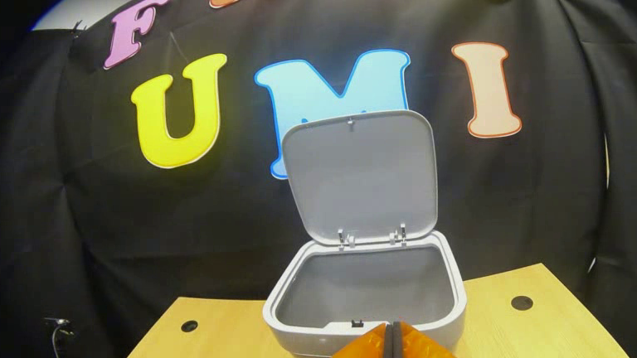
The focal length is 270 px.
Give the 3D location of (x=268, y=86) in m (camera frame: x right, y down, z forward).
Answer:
(-0.123, -0.231, 0.554)

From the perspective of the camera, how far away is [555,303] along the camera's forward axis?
0.34 metres

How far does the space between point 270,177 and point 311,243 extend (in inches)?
10.38

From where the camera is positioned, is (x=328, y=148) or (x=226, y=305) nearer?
(x=328, y=148)

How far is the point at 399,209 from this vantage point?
30.9 cm

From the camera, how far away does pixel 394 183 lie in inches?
11.74

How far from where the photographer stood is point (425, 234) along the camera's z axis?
310 millimetres

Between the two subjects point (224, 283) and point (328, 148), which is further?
point (224, 283)

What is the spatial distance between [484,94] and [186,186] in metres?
0.76

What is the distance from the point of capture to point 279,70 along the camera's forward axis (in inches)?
21.43

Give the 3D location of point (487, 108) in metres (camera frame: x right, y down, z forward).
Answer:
(0.375, -0.205, 0.509)

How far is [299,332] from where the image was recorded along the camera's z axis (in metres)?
0.19

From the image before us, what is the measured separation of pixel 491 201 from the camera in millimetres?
540

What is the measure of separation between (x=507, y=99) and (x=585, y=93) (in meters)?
0.30

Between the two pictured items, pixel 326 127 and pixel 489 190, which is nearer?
pixel 326 127

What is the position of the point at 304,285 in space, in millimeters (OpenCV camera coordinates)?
(-24, 154, 321)

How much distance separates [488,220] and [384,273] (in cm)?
38.6

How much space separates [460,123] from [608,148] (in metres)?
0.47

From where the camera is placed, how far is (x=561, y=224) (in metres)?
0.49

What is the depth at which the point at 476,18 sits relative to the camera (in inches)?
18.62

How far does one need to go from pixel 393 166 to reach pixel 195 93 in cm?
54.0
